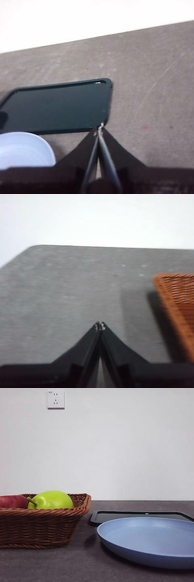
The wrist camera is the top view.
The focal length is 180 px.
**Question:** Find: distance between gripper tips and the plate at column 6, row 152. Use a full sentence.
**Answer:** Measured at the fingertips, my distance to the plate at column 6, row 152 is 0.242m.

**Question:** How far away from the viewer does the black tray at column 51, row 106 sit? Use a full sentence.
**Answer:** The camera is separated from the black tray at column 51, row 106 by 0.379m.

